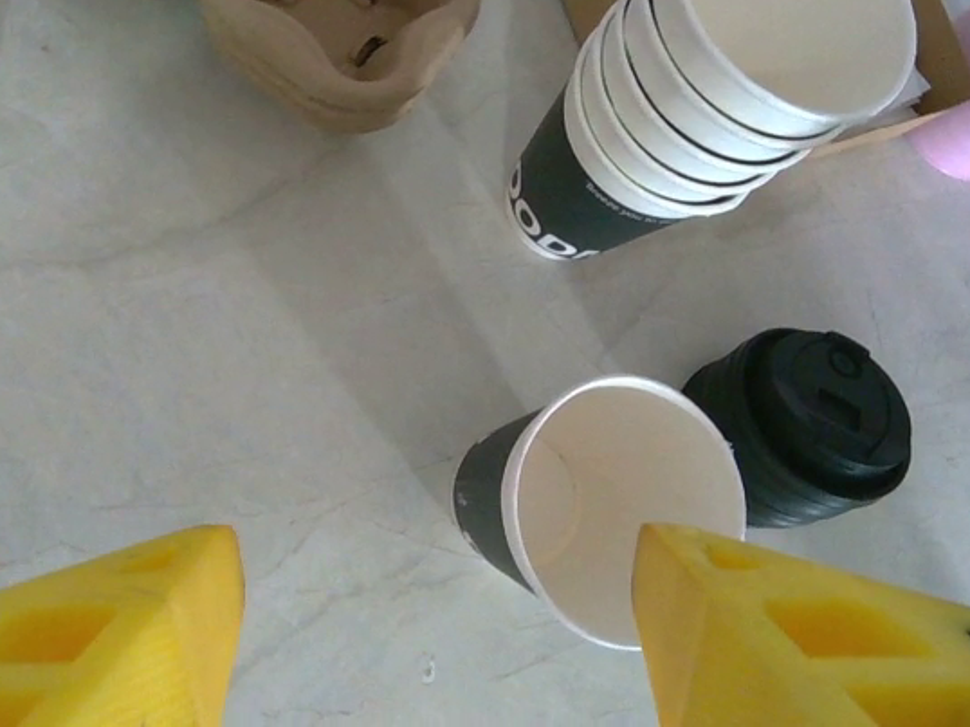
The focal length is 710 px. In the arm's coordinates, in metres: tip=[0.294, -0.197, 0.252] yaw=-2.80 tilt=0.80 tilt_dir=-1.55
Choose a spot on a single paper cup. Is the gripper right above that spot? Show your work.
Single paper cup: pixel (624, 502)
Going straight down, the gripper lands at: (271, 529)
Gap right in the picture ≈ 0.146 m
Gap up in the picture ≈ 0.010 m
Picture right, in the arm's axes = (cos(yaw), sin(yaw)) = (cos(-2.80), sin(-2.80)) = (-0.942, -0.335)
Picture up, in the arm's axes = (-sin(yaw), cos(yaw)) = (0.335, -0.942)
Move = gap right × picture right + gap up × picture up = 0.146 × (-0.942, -0.335) + 0.010 × (0.335, -0.942) = (-0.134, -0.058) m
Goal = tip + move = (0.294, -0.197) + (-0.134, -0.058) = (0.160, -0.255) m
Length of the move = √((-0.134)² + (-0.058)²) = 0.146 m
Lined up (within 0.02 m)? 0.146 ≥ 0.02, so no
